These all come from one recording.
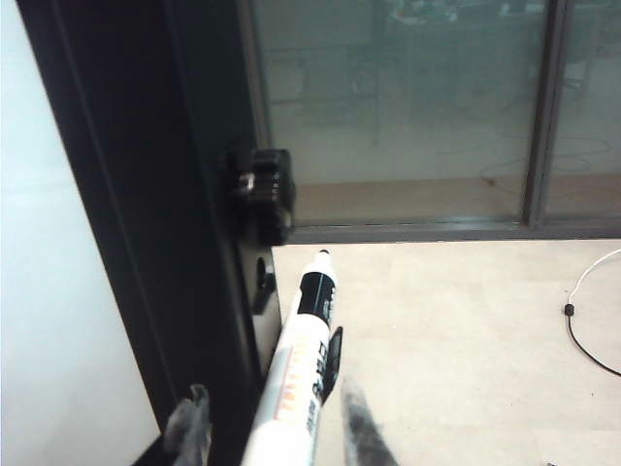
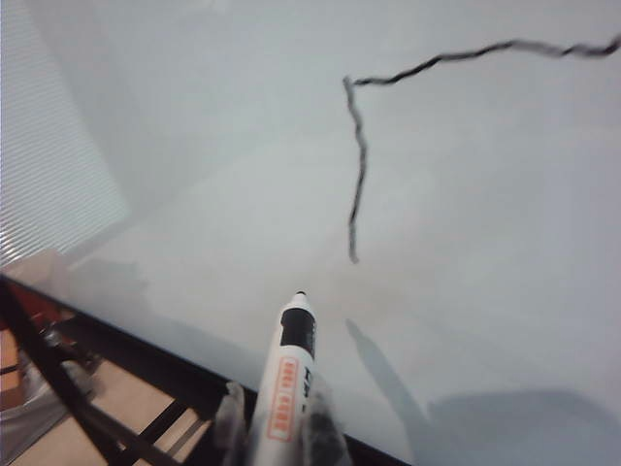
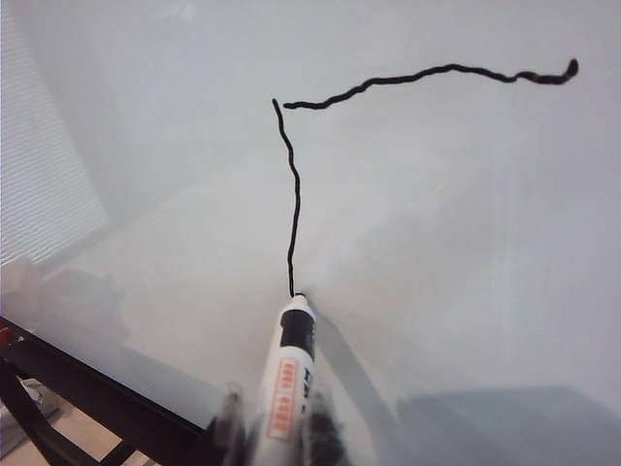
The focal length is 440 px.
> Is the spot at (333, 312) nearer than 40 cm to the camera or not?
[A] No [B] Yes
B
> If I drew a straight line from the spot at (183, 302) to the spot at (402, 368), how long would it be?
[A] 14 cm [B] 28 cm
A
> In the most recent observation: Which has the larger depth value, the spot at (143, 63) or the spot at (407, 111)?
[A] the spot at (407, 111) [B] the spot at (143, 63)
B
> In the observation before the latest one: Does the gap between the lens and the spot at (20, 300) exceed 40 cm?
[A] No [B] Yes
B
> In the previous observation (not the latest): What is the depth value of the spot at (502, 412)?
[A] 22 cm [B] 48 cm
A
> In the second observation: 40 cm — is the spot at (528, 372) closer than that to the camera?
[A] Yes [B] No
A
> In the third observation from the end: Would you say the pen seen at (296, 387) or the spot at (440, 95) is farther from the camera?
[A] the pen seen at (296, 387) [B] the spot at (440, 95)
B
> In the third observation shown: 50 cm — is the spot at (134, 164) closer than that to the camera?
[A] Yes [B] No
A
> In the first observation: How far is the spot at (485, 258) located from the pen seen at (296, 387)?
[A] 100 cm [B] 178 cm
B
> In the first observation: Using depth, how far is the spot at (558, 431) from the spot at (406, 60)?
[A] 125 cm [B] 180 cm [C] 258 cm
A
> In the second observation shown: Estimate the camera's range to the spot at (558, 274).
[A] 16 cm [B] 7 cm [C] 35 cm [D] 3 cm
A
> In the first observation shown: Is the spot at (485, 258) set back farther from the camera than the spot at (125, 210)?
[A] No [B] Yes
B
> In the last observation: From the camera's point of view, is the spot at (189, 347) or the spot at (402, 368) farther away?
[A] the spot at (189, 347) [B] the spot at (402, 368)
A
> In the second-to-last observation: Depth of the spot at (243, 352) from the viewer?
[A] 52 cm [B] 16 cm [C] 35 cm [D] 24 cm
C
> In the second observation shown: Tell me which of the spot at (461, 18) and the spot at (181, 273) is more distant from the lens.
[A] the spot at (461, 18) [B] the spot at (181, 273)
B
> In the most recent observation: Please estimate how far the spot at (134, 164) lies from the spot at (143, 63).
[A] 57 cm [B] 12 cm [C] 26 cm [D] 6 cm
D
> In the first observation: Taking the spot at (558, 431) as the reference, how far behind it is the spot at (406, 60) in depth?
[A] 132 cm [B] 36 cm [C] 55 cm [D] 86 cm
C
